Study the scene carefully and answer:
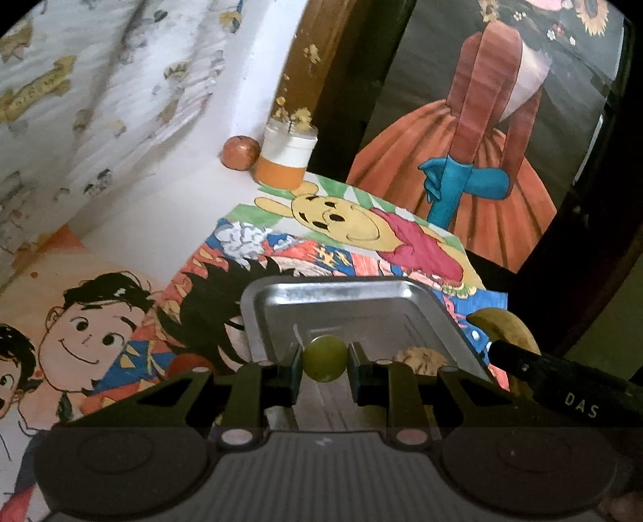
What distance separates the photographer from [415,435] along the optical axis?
0.192 feet

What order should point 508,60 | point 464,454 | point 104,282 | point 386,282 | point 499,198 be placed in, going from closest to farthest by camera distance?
point 464,454 → point 104,282 → point 386,282 → point 508,60 → point 499,198

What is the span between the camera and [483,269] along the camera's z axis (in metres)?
0.816

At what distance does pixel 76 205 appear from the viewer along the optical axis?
19.0 centimetres

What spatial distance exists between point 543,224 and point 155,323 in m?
0.937

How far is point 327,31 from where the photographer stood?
0.380 meters

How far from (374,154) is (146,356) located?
2.254ft

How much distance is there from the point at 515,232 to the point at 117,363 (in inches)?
36.13

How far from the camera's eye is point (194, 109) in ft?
1.032

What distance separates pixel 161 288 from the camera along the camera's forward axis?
0.224 meters

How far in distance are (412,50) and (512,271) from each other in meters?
0.697

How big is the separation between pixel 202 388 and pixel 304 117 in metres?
0.356

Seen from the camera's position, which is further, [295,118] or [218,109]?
[218,109]

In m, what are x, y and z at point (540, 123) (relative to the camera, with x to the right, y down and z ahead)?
(0.565, -0.405, 0.541)

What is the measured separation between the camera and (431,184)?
709 mm

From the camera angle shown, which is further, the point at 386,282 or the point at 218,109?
the point at 218,109

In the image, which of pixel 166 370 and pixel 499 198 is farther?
pixel 499 198

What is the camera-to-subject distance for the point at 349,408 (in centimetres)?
19.6

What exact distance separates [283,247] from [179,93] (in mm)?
218

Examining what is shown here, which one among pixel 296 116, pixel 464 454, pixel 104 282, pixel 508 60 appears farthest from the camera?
pixel 508 60

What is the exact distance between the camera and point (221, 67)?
1.012ft

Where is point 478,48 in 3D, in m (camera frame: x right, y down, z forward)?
(0.373, -0.557, 0.481)

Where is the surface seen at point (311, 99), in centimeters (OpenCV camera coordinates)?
(-2.2, -31.6, 45.6)
